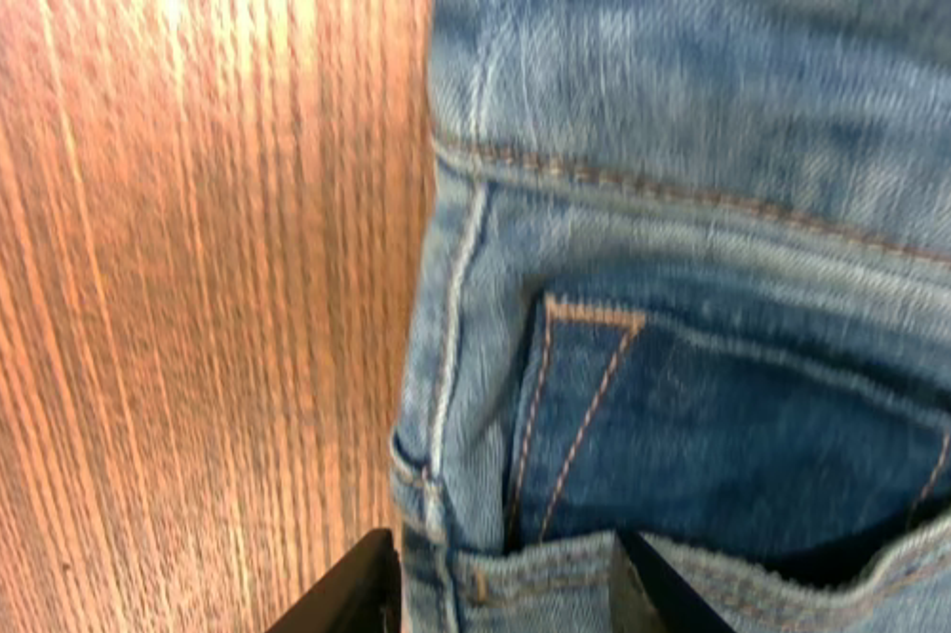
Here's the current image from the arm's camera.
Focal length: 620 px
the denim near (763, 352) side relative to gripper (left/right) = right
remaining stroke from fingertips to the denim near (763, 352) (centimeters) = 1.4
